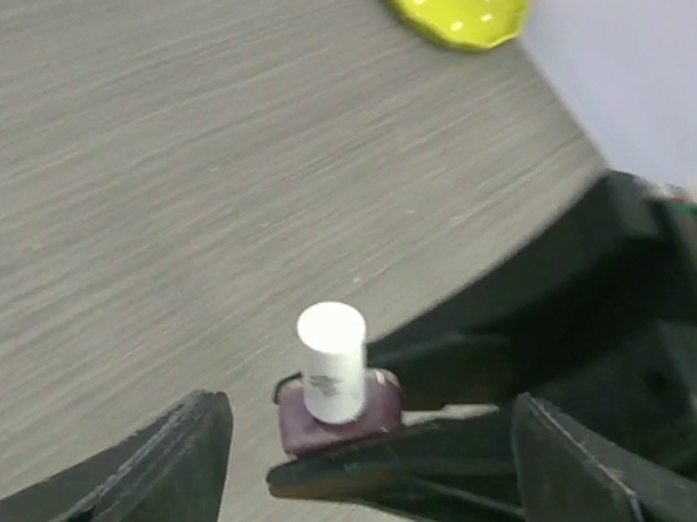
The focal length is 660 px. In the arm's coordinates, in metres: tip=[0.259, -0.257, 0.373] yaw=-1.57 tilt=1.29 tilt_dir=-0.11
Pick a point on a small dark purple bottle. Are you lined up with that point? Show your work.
Small dark purple bottle: pixel (341, 401)
Spot straight below the gripper: (327, 435)
Gap right in the picture ≈ -0.001 m
Gap up in the picture ≈ 0.006 m
Picture right, in the arm's axes = (cos(yaw), sin(yaw)) = (cos(-1.57), sin(-1.57)) = (0.001, -1.000)
Picture up, in the arm's axes = (-sin(yaw), cos(yaw)) = (1.000, 0.001)
Move = gap right × picture right + gap up × picture up = -0.001 × (0.001, -1.000) + 0.006 × (1.000, 0.001) = (0.006, 0.001) m
New position = tip + move = (0.259, -0.257) + (0.006, 0.001) = (0.265, -0.256) m
Distance to move = √(0.006² + 0.001²) = 0.006 m
Lined up (within 0.02 m)? 0.006 < 0.02, so yes
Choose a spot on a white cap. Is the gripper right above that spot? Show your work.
White cap: pixel (330, 329)
Spot straight below the gripper: (327, 435)
Gap right in the picture ≈ -0.010 m
Gap up in the picture ≈ 0.018 m
Picture right, in the arm's axes = (cos(yaw), sin(yaw)) = (cos(-1.57), sin(-1.57)) = (0.001, -1.000)
Picture up, in the arm's axes = (-sin(yaw), cos(yaw)) = (1.000, 0.001)
Move = gap right × picture right + gap up × picture up = -0.010 × (0.001, -1.000) + 0.018 × (1.000, 0.001) = (0.018, 0.010) m
New position = tip + move = (0.259, -0.257) + (0.018, 0.010) = (0.277, -0.247) m
Distance to move = √(0.018² + 0.010²) = 0.021 m
Lined up (within 0.02 m)? 0.021 ≥ 0.02, so no
